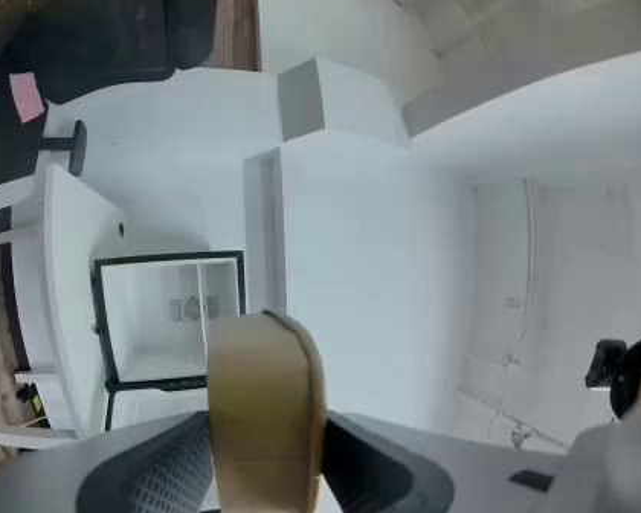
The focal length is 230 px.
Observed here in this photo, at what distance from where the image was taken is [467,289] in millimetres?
1694

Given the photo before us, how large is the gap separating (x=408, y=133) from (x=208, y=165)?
104.2cm

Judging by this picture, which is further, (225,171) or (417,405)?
(417,405)

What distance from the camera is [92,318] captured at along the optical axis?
444mm

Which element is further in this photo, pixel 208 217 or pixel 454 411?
pixel 454 411

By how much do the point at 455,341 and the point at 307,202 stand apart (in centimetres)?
148.7

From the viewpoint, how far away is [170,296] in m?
0.746

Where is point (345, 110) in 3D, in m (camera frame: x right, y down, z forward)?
(0.139, -0.670, 1.034)

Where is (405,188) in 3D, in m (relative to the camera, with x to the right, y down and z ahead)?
(0.504, -0.405, 1.398)

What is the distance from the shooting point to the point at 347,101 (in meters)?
1.043

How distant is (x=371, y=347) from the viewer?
4.127 feet

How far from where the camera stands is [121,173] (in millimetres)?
747

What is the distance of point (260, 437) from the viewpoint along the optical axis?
81 mm

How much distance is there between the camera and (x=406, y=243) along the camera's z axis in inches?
54.54

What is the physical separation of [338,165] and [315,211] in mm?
283

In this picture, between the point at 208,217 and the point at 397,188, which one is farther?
the point at 397,188

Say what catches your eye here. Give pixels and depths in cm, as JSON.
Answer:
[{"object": "fridge", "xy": [170, 319], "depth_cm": 73.8}, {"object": "container", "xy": [261, 411], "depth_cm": 8.4}]

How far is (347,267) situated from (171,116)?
3.524 ft
